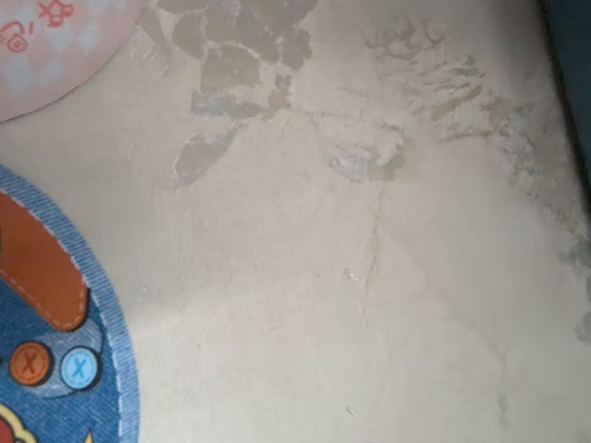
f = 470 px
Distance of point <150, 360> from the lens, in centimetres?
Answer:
16.5 cm.
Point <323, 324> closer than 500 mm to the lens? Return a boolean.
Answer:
true
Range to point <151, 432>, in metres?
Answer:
I'd estimate 0.164 m.
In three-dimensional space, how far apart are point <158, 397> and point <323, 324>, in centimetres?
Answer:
Straight line: 7.6 cm.
